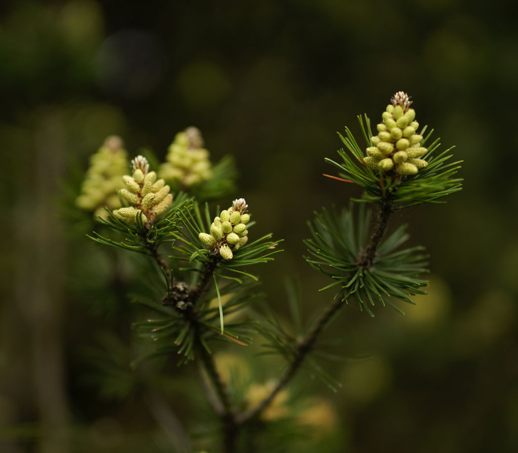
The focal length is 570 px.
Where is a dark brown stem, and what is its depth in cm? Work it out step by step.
Position in the image: (323, 318)
Endpoints: (244, 422), (391, 205)
Apparent span = sqrt((391 - 244)**2 + (422 - 205)**2) = 262 px
Real span ~ 12.6 cm
Distance from the camera = focal length * real span / apparent span = 570 * 12.6 / 262 = 27.4 cm
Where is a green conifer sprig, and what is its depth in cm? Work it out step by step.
Position in the image: (393, 182)
Endpoints: (326, 158), (461, 185)
Apparent span = sqrt((461 - 326)**2 + (185 - 158)**2) = 138 px
Real span ~ 5.7 cm
Distance from the camera = focal length * real span / apparent span = 570 * 5.7 / 138 = 23.5 cm
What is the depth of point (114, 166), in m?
0.30
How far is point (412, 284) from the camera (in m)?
0.24
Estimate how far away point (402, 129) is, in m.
0.23
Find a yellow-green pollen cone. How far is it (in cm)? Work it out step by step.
Position in the image: (396, 139)
Endpoints: (393, 172), (402, 91)
Apparent span = sqrt((402 - 393)**2 + (172 - 91)**2) = 81 px
Real span ~ 3.3 cm
Distance from the camera = focal length * real span / apparent span = 570 * 3.3 / 81 = 23.2 cm
